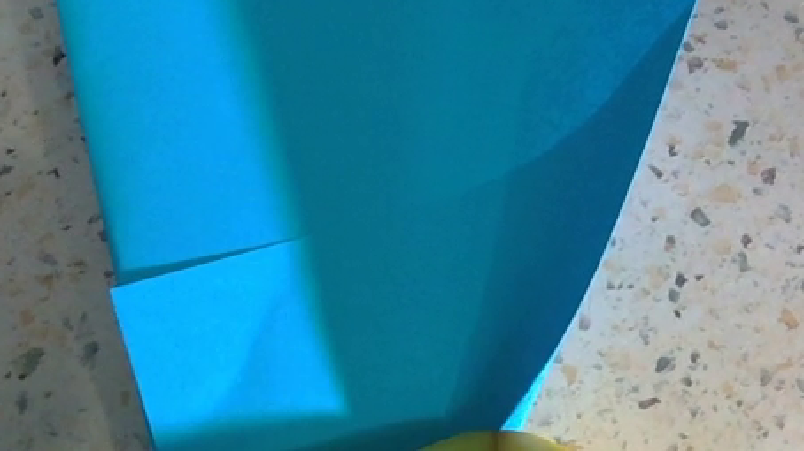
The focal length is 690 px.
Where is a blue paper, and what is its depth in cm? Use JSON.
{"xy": [372, 30], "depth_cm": 11.5}
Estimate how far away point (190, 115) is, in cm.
10.6
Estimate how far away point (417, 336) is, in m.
0.102
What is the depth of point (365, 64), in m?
0.113
